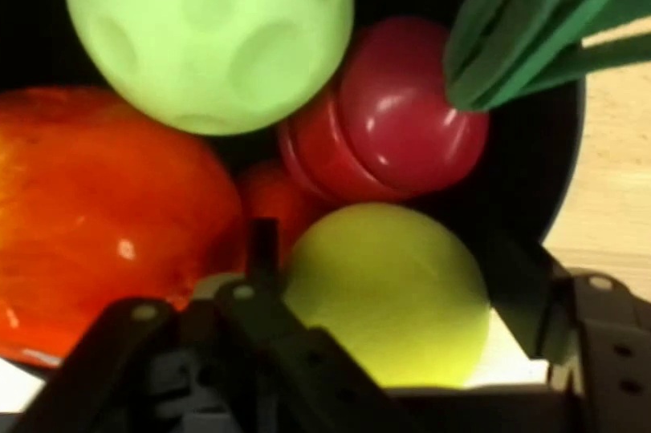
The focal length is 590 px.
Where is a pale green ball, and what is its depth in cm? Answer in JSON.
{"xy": [208, 52], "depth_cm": 11.6}
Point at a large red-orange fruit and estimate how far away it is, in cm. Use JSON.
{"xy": [64, 220], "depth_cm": 12.4}
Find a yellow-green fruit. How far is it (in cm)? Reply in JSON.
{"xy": [388, 292], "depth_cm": 14.4}
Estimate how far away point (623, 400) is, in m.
0.083
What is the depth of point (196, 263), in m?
0.142
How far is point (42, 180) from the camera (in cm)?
12.3
